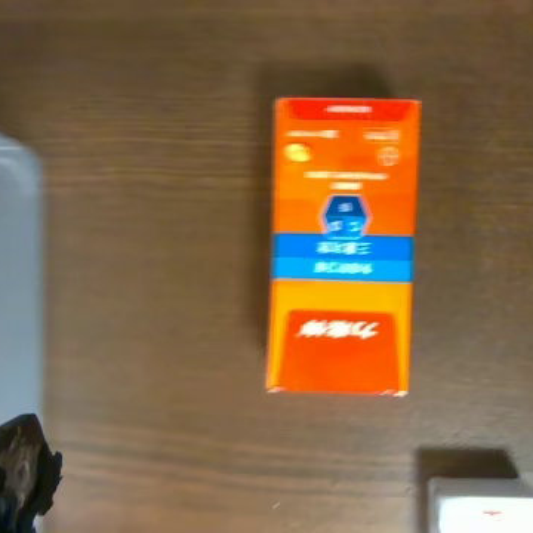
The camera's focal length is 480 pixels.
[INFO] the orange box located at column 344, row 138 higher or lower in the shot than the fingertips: higher
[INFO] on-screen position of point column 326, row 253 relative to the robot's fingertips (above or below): above
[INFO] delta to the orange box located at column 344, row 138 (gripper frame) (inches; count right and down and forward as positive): [1.3, -1.2, 6.7]
